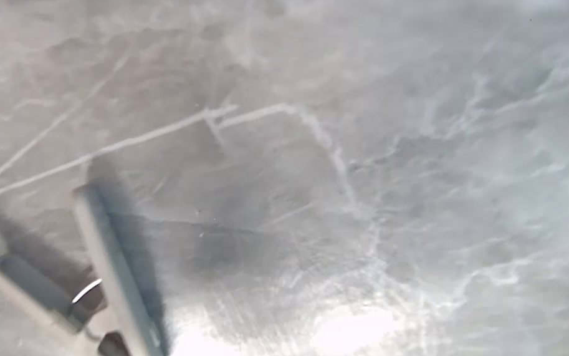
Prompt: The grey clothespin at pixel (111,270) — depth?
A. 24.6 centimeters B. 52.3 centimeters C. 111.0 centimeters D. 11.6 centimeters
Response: D. 11.6 centimeters

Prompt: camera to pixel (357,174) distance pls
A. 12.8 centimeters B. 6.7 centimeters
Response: A. 12.8 centimeters

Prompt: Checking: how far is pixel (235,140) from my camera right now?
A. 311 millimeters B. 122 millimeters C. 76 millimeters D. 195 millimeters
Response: B. 122 millimeters

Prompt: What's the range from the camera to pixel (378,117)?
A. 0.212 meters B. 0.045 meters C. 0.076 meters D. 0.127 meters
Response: D. 0.127 meters

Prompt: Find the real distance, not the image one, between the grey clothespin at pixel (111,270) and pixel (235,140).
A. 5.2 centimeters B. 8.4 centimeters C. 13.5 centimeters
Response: A. 5.2 centimeters

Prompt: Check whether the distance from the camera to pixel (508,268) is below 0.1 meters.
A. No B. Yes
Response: A. No

